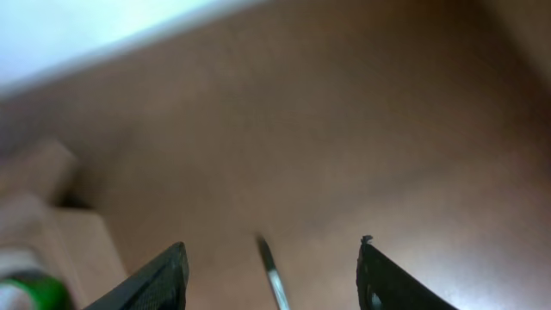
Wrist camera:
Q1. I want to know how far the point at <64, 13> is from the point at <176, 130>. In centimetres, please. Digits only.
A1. 23.1

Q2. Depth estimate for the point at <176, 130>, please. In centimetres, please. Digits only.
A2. 44.0

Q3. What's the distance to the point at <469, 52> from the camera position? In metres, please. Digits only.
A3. 0.459

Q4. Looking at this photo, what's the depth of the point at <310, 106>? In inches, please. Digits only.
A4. 17.5

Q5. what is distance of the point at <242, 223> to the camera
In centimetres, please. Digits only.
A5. 40.2

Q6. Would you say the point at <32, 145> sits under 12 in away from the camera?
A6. No.

